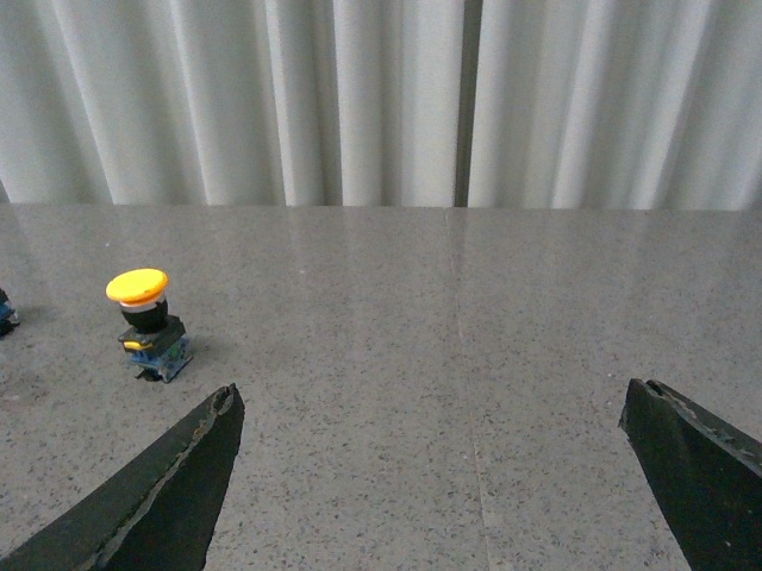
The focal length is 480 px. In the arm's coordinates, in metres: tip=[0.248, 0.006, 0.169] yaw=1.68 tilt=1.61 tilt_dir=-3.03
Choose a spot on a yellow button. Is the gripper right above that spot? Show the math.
Yellow button: pixel (149, 325)
Spot straight below the gripper: below the picture
Error right in the picture: about -0.171 m
Error up in the picture: about 0.196 m
Picture right, in the arm's axes = (cos(yaw), sin(yaw)) = (cos(1.68), sin(1.68)) = (-0.109, 0.994)
Picture up, in the arm's axes = (-sin(yaw), cos(yaw)) = (-0.994, -0.109)
Move = error right * picture right + error up * picture up = -0.171 * (-0.109, 0.994) + 0.196 * (-0.994, -0.109) = (-0.176, -0.191) m
New position = tip + move = (0.248, 0.006) + (-0.176, -0.191) = (0.072, -0.185) m
Length of the move = sqrt((-0.176)^2 + (-0.191)^2) = 0.260 m
Lined up (within 0.02 m)? 0.260 >= 0.02, so no
